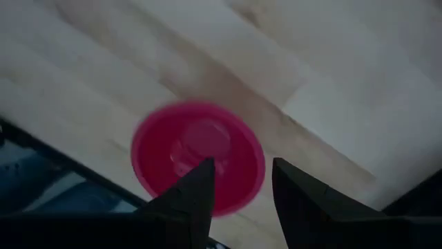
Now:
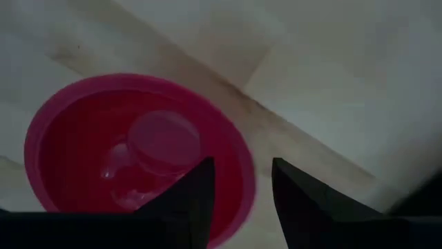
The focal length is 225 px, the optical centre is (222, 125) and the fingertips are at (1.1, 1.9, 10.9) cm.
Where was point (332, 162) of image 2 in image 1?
[342, 164]
